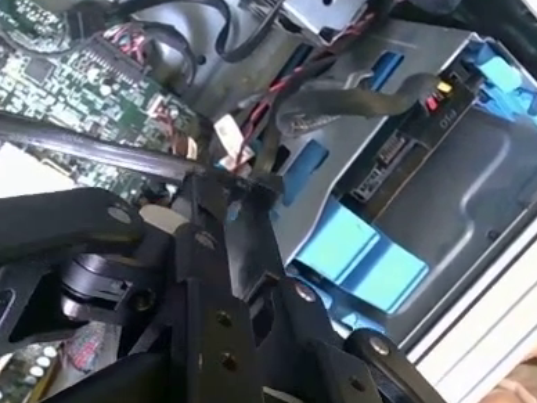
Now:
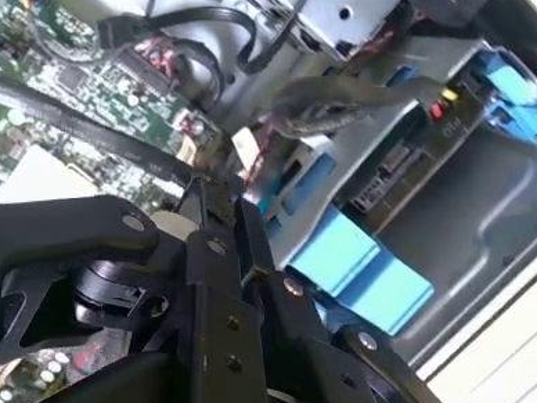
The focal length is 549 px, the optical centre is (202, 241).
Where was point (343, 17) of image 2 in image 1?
[326, 2]
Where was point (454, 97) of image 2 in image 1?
[448, 89]
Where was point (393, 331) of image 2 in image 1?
[391, 310]
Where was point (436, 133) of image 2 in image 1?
[433, 125]
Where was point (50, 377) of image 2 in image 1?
[39, 372]
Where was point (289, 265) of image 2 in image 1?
[295, 259]
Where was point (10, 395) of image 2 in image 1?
[0, 394]
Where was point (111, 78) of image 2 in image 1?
[80, 67]
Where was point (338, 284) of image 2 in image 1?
[341, 273]
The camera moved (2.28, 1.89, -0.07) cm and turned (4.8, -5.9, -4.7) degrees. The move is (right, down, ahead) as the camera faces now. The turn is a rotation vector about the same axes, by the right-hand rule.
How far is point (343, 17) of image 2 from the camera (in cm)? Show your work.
In image 1: (326, 2)
Lens distortion: small
Without the rotation = (326, 2) rotated by (-4.8, 5.9, 4.7) degrees = (400, 62)
Parallax in x = 400 − 343 = 57 px
Pixels from centre = 400 − 202 = 198 px
Depth = (focal length × move right − pixels from centre × move ahead) ÷ parallax = (549 × 2.28 − 198 × (-0.07)) ÷ 57 = (1251.72 − (-13.86)) ÷ 57 = 1265.58 ÷ 57 = 22.2 cm
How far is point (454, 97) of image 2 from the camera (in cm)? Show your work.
In image 1: (448, 89)
Lens distortion: small
Without the rotation = (448, 89) rotated by (-4.8, 5.9, 4.7) degrees = (524, 154)
Parallax in x = 524 − 454 = 70 px
Pixels from centre = 524 − 202 = 322 px
Depth = (focal length × move right − pixels from centre × move ahead) ÷ parallax = (549 × 2.28 − 322 × (-0.07)) ÷ 70 = (1251.72 − (-22.54)) ÷ 70 = 1274.26 ÷ 70 = 18.2 cm
